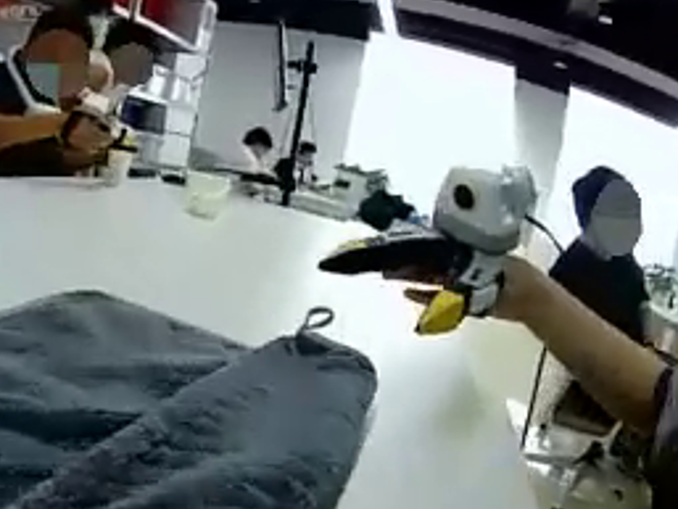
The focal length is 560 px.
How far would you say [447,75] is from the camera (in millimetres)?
6854

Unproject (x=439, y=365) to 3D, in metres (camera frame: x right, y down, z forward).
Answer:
(0.116, 0.120, 0.616)

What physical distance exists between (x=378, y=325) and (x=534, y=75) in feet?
22.888

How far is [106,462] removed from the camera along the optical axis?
20.2cm

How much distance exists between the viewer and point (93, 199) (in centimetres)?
124.9

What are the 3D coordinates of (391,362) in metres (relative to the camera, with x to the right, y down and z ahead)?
(0.058, 0.111, 0.579)

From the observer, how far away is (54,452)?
0.711 ft

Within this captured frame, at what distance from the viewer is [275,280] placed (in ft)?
2.661

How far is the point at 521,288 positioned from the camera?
53.7 centimetres

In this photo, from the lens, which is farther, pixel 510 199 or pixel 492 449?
pixel 510 199

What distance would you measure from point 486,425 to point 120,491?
362 mm

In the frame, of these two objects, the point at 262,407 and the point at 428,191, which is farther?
the point at 428,191

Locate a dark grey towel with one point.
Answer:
(85,452)

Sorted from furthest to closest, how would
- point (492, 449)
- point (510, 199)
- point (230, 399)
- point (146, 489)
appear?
point (510, 199)
point (492, 449)
point (230, 399)
point (146, 489)

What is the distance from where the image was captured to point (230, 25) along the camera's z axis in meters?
6.800

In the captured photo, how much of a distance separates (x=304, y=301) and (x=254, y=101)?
21.163 feet

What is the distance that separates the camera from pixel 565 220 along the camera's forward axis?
22.129 feet

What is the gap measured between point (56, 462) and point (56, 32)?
1.749 meters
